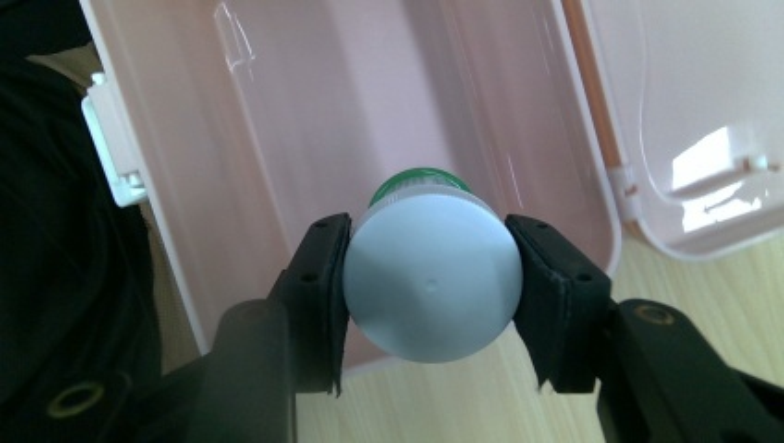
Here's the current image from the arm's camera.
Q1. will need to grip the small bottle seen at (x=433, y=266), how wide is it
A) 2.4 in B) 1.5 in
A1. B

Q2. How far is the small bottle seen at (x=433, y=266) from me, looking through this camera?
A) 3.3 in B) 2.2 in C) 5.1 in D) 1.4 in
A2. A

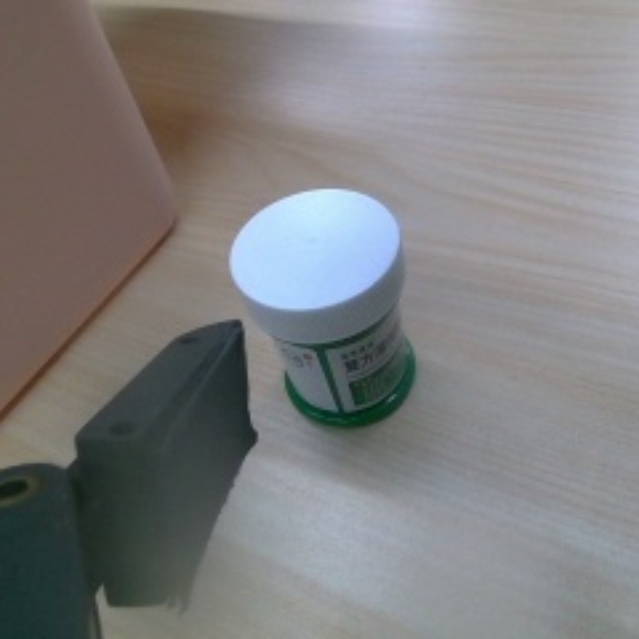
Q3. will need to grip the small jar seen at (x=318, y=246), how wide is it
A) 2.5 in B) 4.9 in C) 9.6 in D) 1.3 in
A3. D

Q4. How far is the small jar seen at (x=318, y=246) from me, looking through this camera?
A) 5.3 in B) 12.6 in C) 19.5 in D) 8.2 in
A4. A

